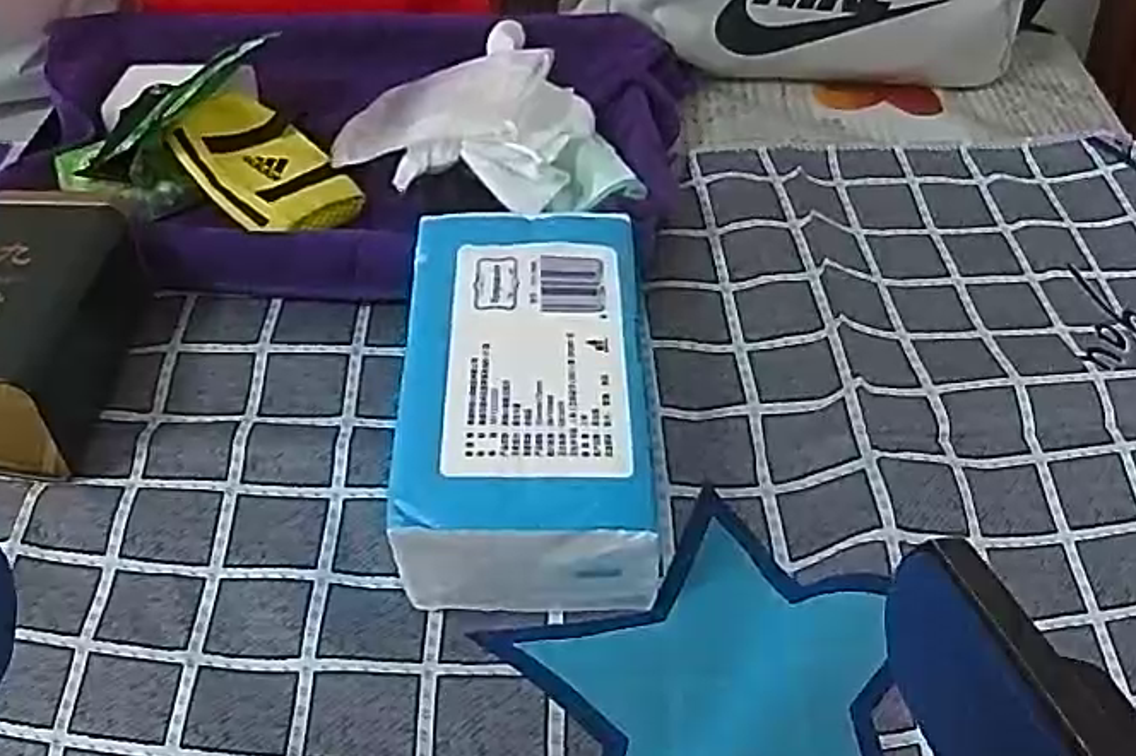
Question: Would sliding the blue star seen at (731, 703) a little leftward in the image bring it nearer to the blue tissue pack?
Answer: yes

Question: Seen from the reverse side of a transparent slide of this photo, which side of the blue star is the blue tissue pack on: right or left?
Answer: right

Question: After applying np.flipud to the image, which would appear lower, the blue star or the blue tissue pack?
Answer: the blue tissue pack

